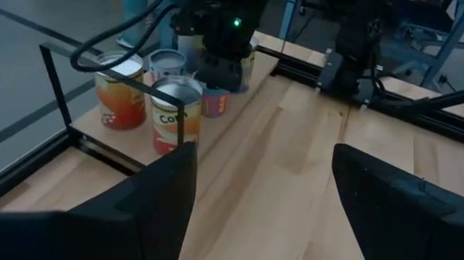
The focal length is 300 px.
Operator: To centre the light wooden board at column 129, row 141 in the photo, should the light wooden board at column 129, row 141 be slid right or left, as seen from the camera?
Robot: right
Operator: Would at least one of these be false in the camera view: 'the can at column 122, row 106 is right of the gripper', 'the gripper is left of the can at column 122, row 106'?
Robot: yes
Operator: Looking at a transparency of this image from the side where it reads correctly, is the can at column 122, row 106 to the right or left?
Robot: left
